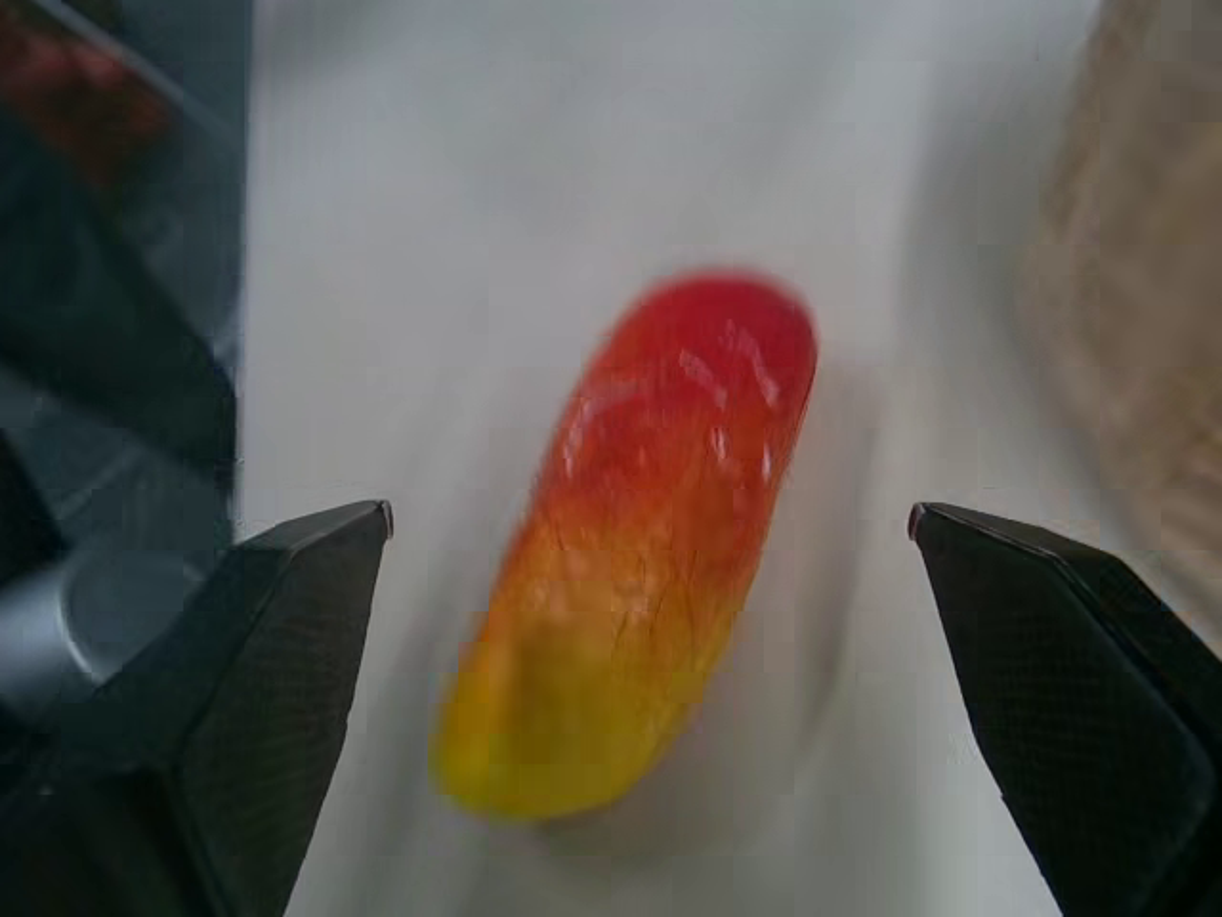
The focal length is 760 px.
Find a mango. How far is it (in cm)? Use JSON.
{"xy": [640, 535], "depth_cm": 13.2}
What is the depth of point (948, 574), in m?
0.094
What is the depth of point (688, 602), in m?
0.129
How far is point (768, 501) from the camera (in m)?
0.144
